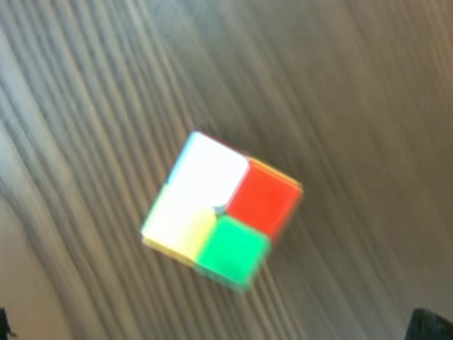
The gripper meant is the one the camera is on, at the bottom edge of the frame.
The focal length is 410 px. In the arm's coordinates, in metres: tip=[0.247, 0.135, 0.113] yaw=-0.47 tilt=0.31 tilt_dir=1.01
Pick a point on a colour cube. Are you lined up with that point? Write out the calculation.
Colour cube: pixel (224, 206)
Going straight down, the gripper lands at: (201, 238)
Offset right in the image ≈ 0.010 m
Offset up in the image ≈ 0.014 m
Image right, in the arm's axes = (cos(yaw), sin(yaw)) = (cos(-0.47), sin(-0.47)) = (0.892, -0.453)
Image up, in the arm's axes = (-sin(yaw), cos(yaw)) = (0.453, 0.892)
Move = offset right · image right + offset up · image up = 0.010 · (0.892, -0.453) + 0.014 · (0.453, 0.892) = (0.015, 0.008) m
Target = tip + move = (0.247, 0.135) + (0.015, 0.008) = (0.262, 0.143) m
Length of the move = √(0.015² + 0.008²) = 0.017 m
Lined up (within 0.02 m)? 0.017 < 0.02, so yes
